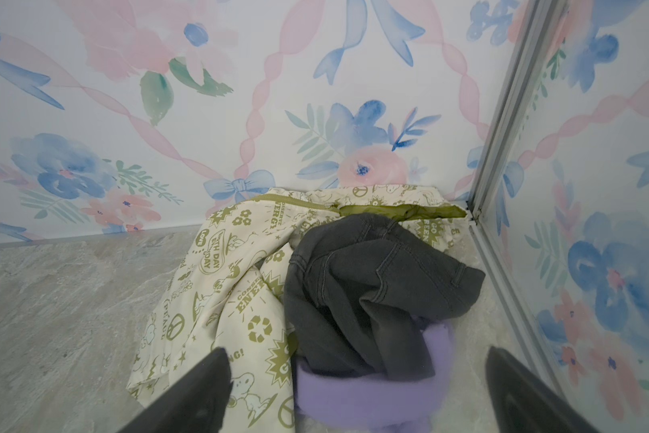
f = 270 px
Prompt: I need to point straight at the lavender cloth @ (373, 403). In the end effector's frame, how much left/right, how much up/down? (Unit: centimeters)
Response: 1.9 right / 24.0 down

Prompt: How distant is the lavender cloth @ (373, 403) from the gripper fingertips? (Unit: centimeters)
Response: 27.0

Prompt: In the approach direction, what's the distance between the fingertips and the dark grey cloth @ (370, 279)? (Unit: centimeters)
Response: 18.3

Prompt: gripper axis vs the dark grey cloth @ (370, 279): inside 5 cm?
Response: No.

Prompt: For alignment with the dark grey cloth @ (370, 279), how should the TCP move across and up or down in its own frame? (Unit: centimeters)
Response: 1.6 right / 12.0 down

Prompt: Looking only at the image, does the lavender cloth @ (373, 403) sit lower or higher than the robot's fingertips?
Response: Lower.

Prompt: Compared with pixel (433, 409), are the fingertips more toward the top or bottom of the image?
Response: Top.

